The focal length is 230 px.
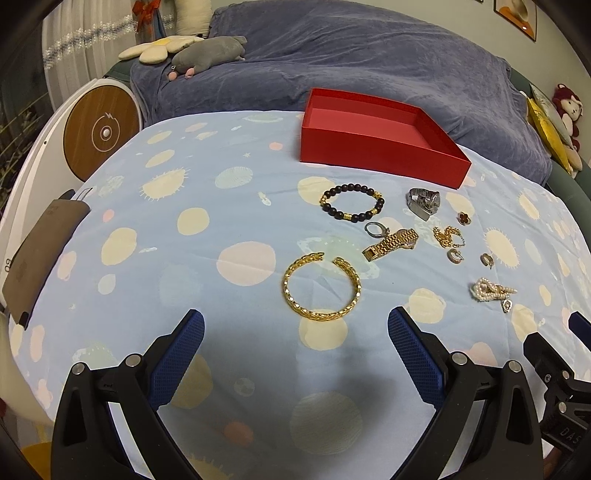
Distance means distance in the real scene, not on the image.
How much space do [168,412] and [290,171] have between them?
0.895ft

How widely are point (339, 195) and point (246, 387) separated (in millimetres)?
206

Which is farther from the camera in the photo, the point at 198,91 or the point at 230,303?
the point at 198,91

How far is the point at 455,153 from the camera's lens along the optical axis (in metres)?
0.270

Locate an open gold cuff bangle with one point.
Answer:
[321, 285]

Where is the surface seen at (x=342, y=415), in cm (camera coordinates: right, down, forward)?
(2.9, 10.7, 11.6)

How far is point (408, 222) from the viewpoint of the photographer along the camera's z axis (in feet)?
0.733

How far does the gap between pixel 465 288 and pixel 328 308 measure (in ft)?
0.456

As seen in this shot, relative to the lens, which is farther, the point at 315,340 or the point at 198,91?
the point at 198,91

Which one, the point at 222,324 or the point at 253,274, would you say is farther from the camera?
the point at 253,274

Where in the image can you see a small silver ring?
[375,228]

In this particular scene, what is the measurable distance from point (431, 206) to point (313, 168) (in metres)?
0.151

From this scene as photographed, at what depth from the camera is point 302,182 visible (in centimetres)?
25.5

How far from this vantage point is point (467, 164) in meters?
0.238

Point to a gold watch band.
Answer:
[390,243]

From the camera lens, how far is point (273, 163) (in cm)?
27.9

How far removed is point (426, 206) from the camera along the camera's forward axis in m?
0.230

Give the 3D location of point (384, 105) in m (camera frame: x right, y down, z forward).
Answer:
(0.188, -0.306, 0.394)

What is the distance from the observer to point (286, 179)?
0.257 meters

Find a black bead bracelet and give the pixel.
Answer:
(351,202)

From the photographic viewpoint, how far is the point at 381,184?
0.261m

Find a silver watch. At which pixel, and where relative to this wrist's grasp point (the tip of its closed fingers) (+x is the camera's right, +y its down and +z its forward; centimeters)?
(423, 202), offset (14.8, -8.8, 10.5)
